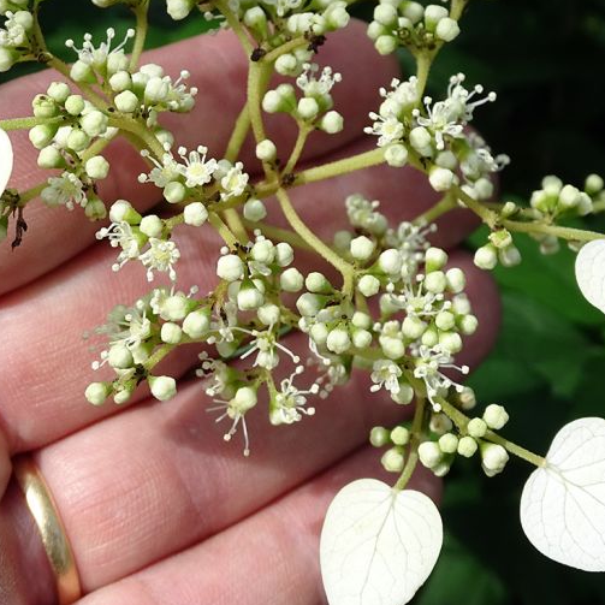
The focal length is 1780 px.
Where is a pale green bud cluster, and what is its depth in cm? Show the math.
Pixel: (437, 136)
Endpoints: (381, 94), (493, 183)
Apparent span = √((493 − 381)² + (183 − 94)²) = 143 px
True span ≈ 1.9 cm
Distance from the camera = focal length × true span ÷ apparent span = 1780 × 1.9 ÷ 143 = 23.7 cm
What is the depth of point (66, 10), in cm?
32.7
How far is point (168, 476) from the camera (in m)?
0.282
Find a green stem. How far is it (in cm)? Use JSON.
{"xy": [526, 225], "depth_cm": 24.1}
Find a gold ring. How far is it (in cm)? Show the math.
Pixel: (48, 529)
Endpoints: (22, 455), (75, 601)
Apparent span = √((75 − 22)² + (601 − 455)²) = 155 px
True span ≈ 2.5 cm
Distance from the camera = focal length × true span ÷ apparent span = 1780 × 2.5 ÷ 155 = 28.7 cm
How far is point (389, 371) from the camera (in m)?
0.236
